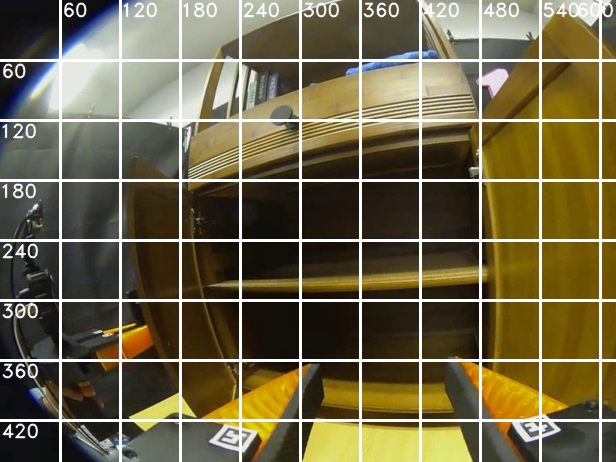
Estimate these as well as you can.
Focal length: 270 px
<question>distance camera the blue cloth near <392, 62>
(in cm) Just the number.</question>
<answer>32.5</answer>
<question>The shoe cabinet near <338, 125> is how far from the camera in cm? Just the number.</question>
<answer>33.7</answer>
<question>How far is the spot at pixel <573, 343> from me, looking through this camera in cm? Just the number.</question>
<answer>7.1</answer>
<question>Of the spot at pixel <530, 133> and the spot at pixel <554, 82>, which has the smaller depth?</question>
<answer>spot at pixel <554, 82></answer>
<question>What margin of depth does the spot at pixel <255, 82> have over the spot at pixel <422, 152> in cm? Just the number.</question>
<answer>31.7</answer>
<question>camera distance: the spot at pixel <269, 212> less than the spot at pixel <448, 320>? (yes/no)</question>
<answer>No.</answer>
